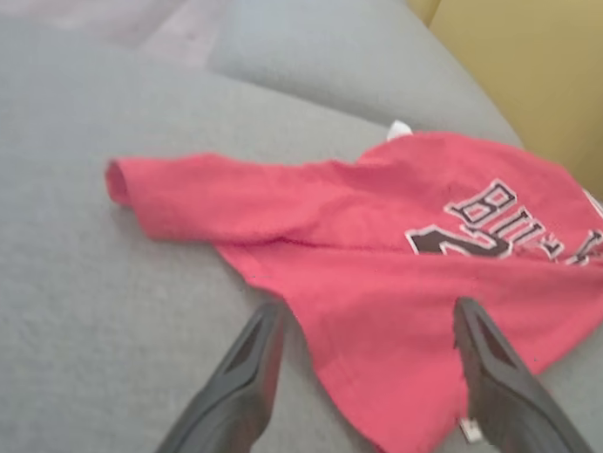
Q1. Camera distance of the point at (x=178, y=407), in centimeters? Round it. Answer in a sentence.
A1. The point at (x=178, y=407) has a depth from the camera of 17 cm.

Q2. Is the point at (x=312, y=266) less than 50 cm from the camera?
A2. yes

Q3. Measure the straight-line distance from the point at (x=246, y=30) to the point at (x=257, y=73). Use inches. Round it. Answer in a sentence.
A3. A string stretched from the point at (x=246, y=30) to the point at (x=257, y=73) would measure 5 in.

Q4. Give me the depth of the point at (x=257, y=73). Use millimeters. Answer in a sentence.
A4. In this image, the depth of the point at (x=257, y=73) is roughly 618 mm.

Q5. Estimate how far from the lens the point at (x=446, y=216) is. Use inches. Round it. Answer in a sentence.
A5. The camera is separated from the point at (x=446, y=216) by 12 in.

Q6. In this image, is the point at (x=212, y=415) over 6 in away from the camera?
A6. no

